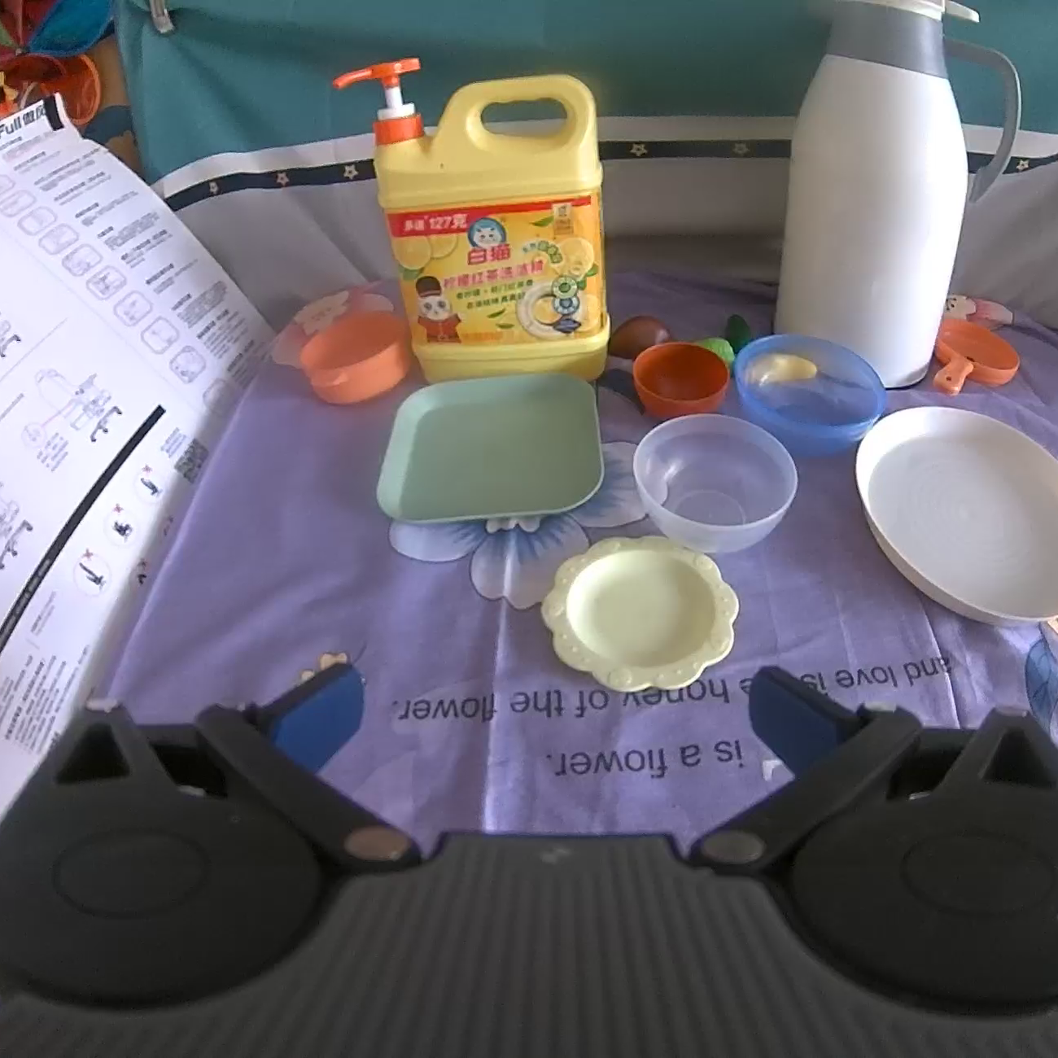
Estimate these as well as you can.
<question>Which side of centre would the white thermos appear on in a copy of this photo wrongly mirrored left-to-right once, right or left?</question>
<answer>left</answer>
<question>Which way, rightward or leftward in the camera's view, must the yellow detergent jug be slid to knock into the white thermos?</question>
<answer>rightward</answer>
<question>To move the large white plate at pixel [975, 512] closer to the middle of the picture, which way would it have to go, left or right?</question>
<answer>left</answer>
